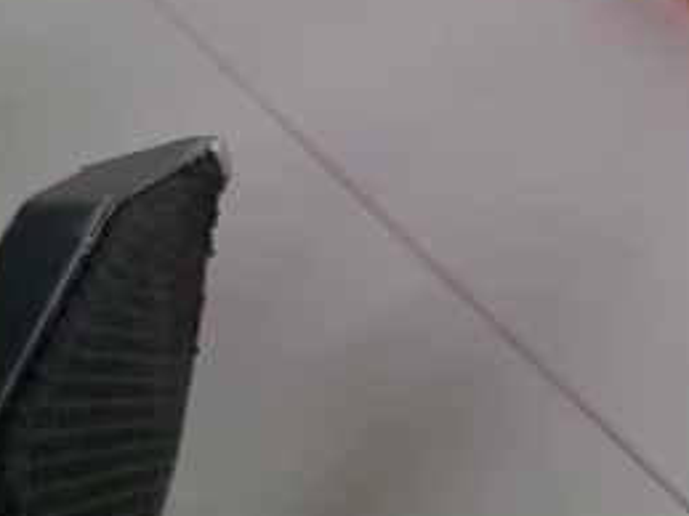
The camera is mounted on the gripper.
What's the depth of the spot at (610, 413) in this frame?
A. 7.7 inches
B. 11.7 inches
B

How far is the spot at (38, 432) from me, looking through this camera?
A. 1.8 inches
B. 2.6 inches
B

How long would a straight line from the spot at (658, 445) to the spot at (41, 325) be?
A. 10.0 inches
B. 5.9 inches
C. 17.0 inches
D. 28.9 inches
A

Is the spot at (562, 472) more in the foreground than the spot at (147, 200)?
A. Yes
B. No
B

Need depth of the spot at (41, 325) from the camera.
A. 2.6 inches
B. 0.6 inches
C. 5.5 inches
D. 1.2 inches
A

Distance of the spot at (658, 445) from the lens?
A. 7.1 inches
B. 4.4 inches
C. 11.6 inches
C

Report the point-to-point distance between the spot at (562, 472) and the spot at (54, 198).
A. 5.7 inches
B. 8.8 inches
B

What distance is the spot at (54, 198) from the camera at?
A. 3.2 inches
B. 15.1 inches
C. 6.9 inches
A

